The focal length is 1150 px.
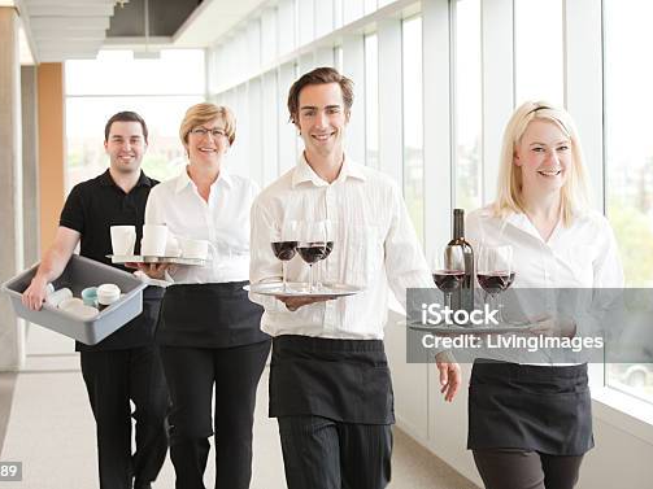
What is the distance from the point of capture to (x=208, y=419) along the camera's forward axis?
469 cm

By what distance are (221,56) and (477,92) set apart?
1087cm

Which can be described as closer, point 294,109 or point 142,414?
point 294,109

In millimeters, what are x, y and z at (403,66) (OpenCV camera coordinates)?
(558, -1296, 8340)

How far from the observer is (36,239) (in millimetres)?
16516

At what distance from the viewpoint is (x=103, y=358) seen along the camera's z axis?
5.01m

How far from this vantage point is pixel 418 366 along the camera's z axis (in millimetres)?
7219

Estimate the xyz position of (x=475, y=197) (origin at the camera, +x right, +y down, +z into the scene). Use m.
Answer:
(0.89, -0.28, 6.82)

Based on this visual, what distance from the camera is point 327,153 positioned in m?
3.64

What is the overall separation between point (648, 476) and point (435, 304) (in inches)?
49.6

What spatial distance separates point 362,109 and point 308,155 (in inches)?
229

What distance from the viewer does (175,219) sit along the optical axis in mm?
4852

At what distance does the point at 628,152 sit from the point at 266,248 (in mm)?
1907

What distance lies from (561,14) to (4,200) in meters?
6.30

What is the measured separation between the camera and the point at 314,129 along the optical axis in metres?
3.61

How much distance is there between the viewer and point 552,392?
3280mm

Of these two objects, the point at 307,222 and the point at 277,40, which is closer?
the point at 307,222

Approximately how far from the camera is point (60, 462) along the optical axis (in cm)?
679

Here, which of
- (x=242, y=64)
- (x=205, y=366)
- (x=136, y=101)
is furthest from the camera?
(x=136, y=101)

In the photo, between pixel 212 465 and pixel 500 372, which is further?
pixel 212 465

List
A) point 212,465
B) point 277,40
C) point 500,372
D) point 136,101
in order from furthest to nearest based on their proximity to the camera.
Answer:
1. point 136,101
2. point 277,40
3. point 212,465
4. point 500,372

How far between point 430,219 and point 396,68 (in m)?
1.40

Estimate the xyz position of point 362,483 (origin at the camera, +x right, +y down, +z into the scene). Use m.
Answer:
(0.11, 0.75, 3.60)
